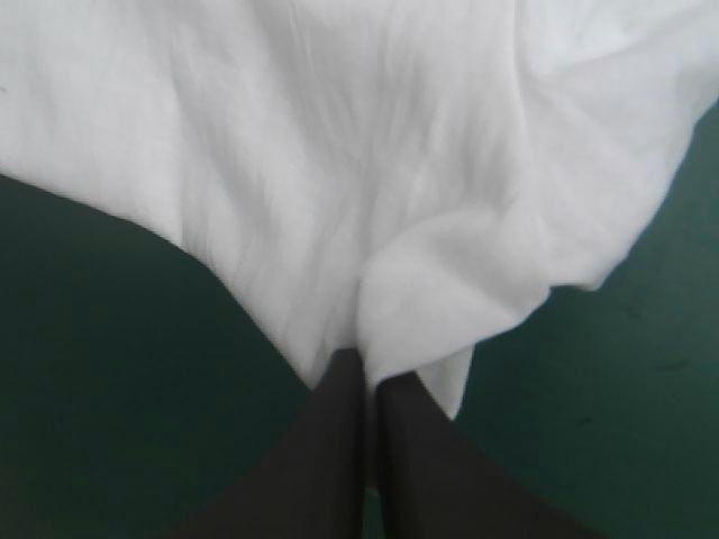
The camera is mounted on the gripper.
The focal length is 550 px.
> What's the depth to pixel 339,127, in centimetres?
approx. 17.2 cm
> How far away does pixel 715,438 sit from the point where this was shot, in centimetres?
approx. 17.2 cm
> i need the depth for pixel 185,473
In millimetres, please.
approx. 220 mm
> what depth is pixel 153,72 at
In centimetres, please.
approx. 18.8 cm
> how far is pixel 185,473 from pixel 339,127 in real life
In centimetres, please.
approx. 14.9 cm
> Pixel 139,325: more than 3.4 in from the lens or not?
yes
